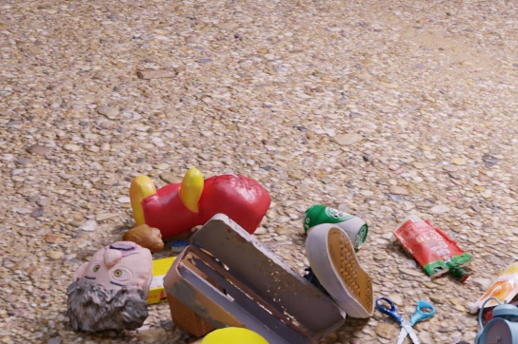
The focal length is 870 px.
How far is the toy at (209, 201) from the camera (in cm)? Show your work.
Opposite edges: (131, 205), (270, 196)
True span ≈ 21.6 cm
Span in pixels = √((270 − 131)² + (205 − 196)²) = 139 px
Depth = focal length × true span / span in pixels = 870 × 21.6 / 139 = 135.2 cm
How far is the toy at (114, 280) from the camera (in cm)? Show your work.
Opposite edges: (116, 241), (116, 332)
True span ≈ 12.1 cm
Span in pixels = 332 − 241 = 91 px
Depth = focal length × true span / span in pixels = 870 × 12.1 / 91 = 115.7 cm
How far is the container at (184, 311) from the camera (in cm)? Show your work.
Opposite edges: (176, 256), (203, 336)
True span ≈ 11.2 cm
Span in pixels = √((203 − 176)² + (336 − 256)²) = 84 px
Depth = focal length × true span / span in pixels = 870 × 11.2 / 84 = 116.0 cm
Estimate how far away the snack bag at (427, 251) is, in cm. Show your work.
Opposite edges: (401, 223), (465, 278)
True span ≈ 13.4 cm
Span in pixels = √((465 − 401)² + (278 − 223)²) = 84 px
Depth = focal length × true span / span in pixels = 870 × 13.4 / 84 = 138.8 cm
